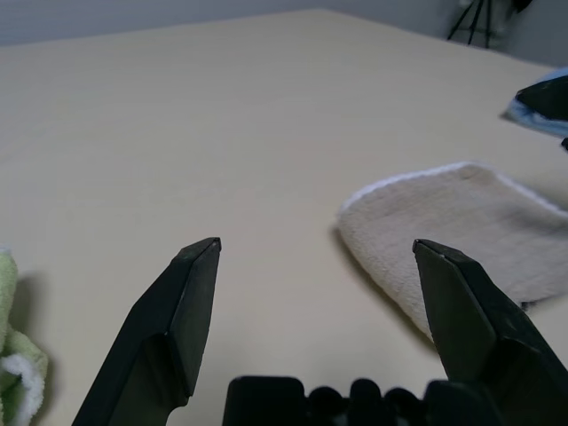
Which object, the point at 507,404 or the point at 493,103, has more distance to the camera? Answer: The point at 493,103.
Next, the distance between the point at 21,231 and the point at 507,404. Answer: 351 mm.
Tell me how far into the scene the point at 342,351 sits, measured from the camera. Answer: 211 mm.
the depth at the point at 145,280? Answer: 255 mm.
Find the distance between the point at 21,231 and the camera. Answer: 296 mm.
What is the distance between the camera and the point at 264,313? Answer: 232 mm.
